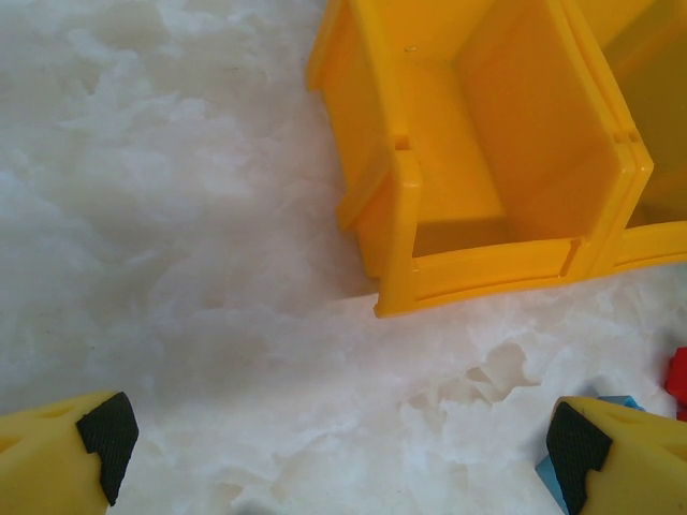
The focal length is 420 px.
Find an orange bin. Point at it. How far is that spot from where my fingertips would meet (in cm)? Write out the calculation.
Where the fingertips would meet: at (340, 415), depth ≈ 9.4 cm
Orange bin: at (497, 163), depth ≈ 26.1 cm
Forward = object depth - fingertip depth = 26.1 - 9.4 = 16.7 cm
Right of the fingertips ≈ 9.9 cm
Down from the fingertips ≈ -9.5 cm
Distance = sqrt(forward^2 + right^2 + down^2) = sqrt(16.7^2 + 9.9^2 + (-9.5)^2) = 21.6 cm
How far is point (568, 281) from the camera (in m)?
0.221
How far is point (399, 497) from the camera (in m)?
0.191
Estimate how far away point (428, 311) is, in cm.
22.6
